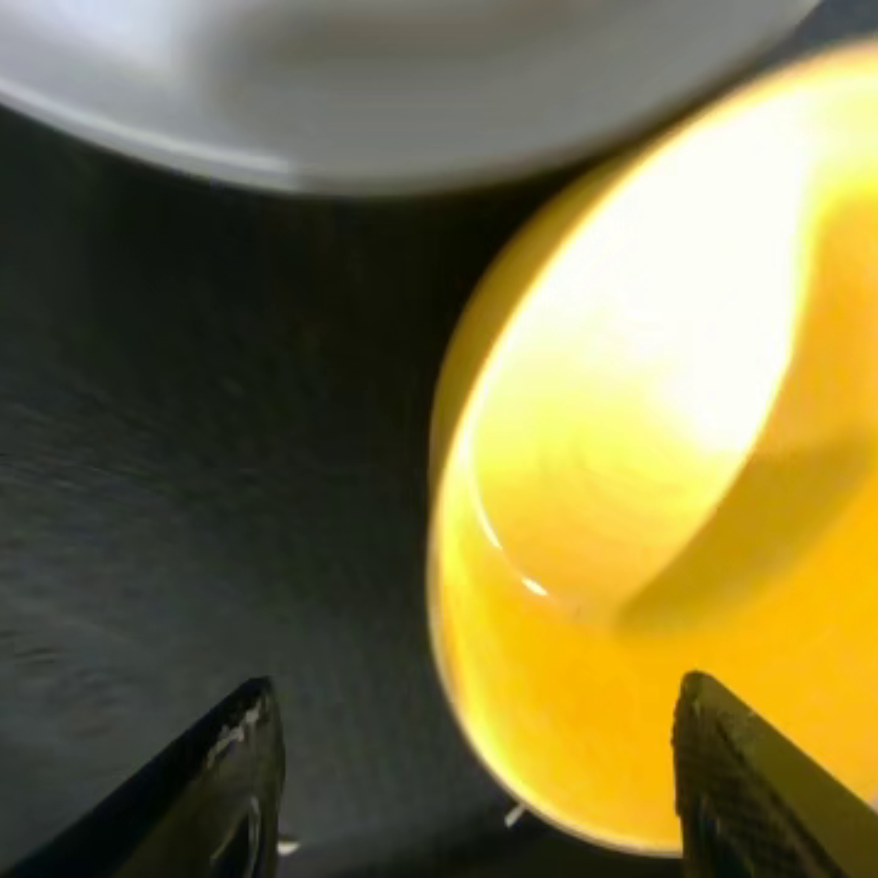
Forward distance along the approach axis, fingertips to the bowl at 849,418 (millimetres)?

69mm

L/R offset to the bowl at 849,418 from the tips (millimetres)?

72mm right

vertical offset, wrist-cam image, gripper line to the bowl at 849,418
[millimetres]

8mm up

